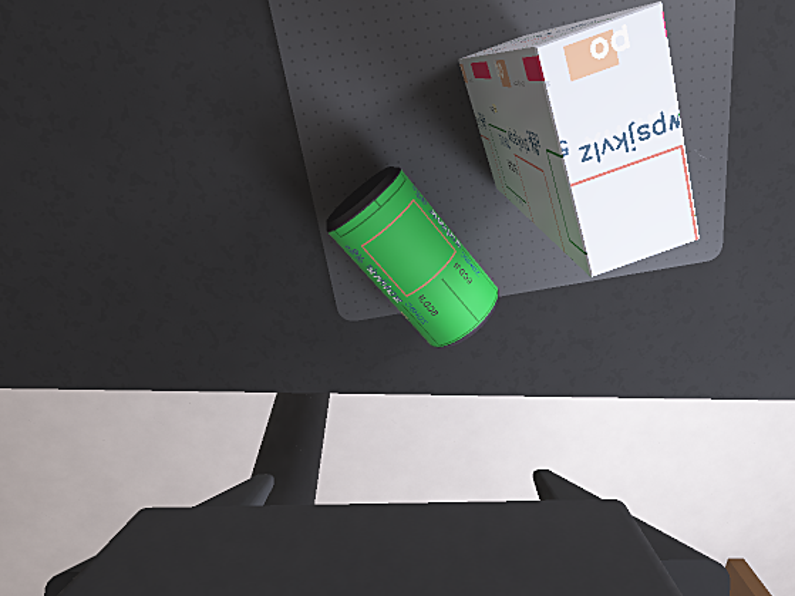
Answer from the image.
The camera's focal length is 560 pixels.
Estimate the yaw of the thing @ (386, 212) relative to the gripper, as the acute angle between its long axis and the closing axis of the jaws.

53 degrees

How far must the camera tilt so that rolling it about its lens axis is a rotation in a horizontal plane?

22 degrees

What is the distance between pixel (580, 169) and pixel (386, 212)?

16 centimetres

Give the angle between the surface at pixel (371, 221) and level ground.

0 degrees

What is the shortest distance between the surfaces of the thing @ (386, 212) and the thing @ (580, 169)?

4 centimetres

